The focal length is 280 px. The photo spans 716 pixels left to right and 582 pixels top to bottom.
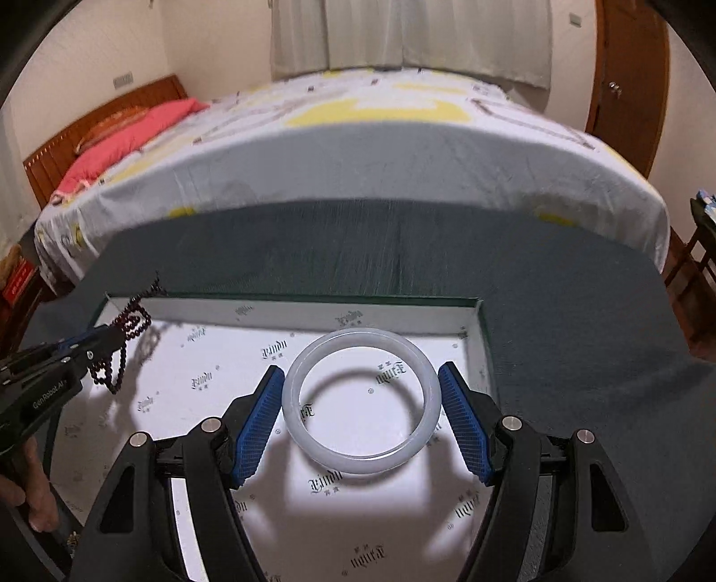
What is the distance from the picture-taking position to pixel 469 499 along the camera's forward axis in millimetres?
106

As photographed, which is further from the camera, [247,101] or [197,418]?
[247,101]

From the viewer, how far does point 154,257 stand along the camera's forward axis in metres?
0.289

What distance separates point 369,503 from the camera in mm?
111

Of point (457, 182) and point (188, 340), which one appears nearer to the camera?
point (188, 340)

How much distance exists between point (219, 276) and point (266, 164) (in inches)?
6.86

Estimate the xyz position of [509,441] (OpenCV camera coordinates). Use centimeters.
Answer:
(4.2, 4.0, 6.2)

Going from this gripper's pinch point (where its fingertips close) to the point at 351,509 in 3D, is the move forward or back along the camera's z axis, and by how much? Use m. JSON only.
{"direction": "back", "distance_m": 0.019}

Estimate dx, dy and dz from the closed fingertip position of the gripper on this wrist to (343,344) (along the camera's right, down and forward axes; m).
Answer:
(-0.010, -0.015, 0.001)

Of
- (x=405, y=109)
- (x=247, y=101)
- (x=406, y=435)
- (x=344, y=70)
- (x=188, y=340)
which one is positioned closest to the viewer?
(x=406, y=435)

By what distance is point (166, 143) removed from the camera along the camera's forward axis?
53.8 centimetres

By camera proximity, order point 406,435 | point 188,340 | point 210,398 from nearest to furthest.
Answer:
1. point 406,435
2. point 210,398
3. point 188,340

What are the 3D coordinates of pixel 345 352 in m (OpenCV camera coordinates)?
(-0.010, 0.032, 0.167)

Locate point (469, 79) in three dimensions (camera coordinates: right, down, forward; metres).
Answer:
(0.538, -1.100, 0.958)

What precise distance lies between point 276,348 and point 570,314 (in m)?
0.231

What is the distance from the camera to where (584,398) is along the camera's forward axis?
0.130m

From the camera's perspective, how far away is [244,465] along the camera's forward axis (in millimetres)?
61

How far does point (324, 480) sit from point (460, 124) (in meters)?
0.353

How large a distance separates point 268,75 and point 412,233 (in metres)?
1.801

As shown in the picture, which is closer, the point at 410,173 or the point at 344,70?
the point at 410,173

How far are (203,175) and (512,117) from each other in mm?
503

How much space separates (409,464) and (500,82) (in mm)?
1793

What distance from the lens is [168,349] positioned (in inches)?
7.01

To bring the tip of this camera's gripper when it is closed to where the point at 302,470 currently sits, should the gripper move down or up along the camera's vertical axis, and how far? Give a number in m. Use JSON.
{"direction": "down", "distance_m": 0.055}

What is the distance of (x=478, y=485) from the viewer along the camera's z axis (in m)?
0.109

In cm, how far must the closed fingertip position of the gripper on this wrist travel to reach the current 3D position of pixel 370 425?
3.3

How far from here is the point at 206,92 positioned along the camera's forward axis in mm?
1302
